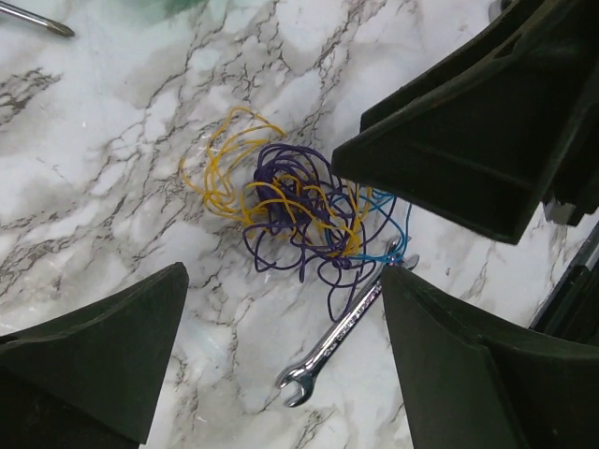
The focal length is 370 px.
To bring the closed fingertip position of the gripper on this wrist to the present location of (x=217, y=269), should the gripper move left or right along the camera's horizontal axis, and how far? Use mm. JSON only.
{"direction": "left", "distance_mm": 46}

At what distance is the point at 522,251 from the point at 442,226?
0.104 metres

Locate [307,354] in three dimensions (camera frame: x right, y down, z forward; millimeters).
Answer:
(4, 86, 250)

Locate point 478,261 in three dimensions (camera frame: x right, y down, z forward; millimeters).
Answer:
(155, 29, 321)

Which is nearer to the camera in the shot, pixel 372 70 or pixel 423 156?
pixel 423 156

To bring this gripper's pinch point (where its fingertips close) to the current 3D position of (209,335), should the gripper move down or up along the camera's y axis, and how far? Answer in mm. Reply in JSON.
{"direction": "down", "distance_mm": 47}

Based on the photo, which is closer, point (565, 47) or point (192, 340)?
point (565, 47)

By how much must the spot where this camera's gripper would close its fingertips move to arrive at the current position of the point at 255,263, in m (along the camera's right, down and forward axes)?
(-0.024, 0.004, 0.090)

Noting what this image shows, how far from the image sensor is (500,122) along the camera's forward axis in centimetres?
12.5

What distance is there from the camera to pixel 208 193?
0.751 ft

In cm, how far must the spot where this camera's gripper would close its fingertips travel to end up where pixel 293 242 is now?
9.9

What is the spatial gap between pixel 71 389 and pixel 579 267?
456mm

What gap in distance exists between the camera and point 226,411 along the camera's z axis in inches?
8.89

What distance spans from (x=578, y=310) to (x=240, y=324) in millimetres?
346

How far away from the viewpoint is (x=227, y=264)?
232mm

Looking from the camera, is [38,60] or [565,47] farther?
[38,60]

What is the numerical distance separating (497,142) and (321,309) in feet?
0.538

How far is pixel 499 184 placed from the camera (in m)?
0.137

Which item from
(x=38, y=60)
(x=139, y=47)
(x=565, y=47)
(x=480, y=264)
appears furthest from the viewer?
(x=480, y=264)

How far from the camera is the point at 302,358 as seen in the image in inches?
9.79

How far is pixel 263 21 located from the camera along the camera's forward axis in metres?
0.251

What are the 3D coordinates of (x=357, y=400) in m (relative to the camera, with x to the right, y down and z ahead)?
(0.040, 0.124, 0.264)

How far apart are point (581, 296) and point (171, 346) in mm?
412

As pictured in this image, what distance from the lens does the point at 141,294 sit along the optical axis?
4.16 inches

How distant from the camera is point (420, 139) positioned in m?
0.141

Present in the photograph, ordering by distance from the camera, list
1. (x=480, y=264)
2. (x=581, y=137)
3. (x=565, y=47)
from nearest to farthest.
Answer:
(x=565, y=47) → (x=581, y=137) → (x=480, y=264)

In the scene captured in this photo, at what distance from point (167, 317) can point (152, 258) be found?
0.324ft
